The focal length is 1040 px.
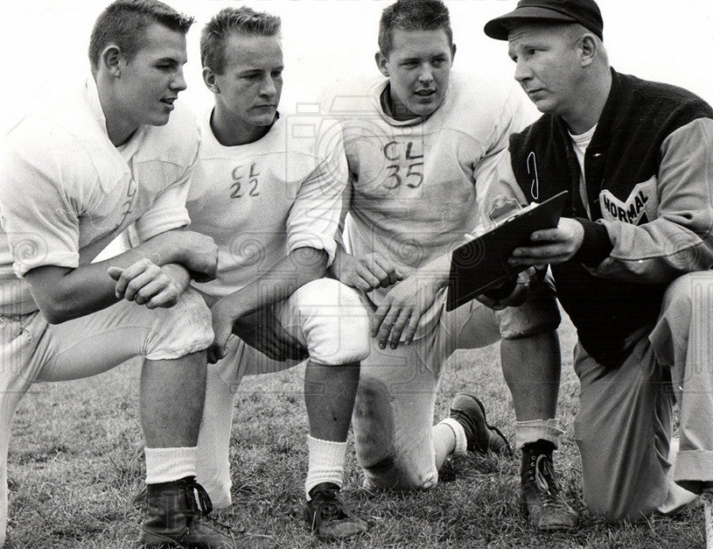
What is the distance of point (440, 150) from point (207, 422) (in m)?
1.33

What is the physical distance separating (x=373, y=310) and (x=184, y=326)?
71cm

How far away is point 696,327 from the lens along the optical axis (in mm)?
3266

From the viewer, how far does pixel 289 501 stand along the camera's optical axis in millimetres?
3883

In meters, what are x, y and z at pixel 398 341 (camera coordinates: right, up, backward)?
(0.15, -0.23, -3.63)

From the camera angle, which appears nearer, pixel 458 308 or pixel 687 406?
pixel 687 406

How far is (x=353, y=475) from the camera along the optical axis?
421cm

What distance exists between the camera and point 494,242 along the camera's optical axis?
131 inches

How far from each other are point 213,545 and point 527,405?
4.03 feet

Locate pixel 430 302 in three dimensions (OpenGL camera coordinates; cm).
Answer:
(26, -10, -363)

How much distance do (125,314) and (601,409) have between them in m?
1.75

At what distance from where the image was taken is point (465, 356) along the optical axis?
16.6ft

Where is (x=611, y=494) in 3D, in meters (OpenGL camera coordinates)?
(0.90, -0.78, -3.70)

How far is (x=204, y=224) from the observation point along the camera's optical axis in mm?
3771

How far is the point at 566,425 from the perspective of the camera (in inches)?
183

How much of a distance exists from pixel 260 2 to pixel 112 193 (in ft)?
2.86

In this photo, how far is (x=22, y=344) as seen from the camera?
3551mm

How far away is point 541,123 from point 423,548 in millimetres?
1558

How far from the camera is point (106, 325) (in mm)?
3548
